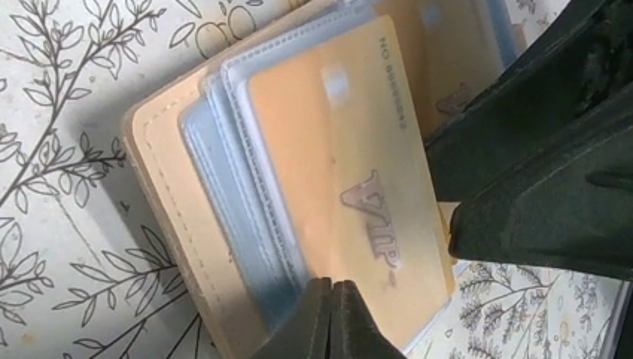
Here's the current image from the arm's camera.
**between point <140, 99> and point <396, 45> which is further from camera
a. point <396, 45>
b. point <140, 99>**
a

**between point <157, 112> and point <437, 237> which is further from camera
a. point <437, 237>
b. point <157, 112>**
a

**Guess how far point <609, 175> is from the lens.
a. 249 mm
b. 86 mm
c. 146 mm**
c

**How far is point <128, 180> from where the picture was taken?
a. 245 mm
b. 127 mm**
b

**Tell me the distance from the viewpoint to point <286, 279>.
a. 224 mm
b. 92 mm
c. 144 mm**
c

**For the log: distance between point <437, 237> and point <128, 180>?
a. 92 mm
b. 39 mm
c. 60 mm**
a

**Please give distance of point <396, 45> from point <286, 279>.
a. 21 mm
b. 38 mm
c. 122 mm
d. 68 mm**
d

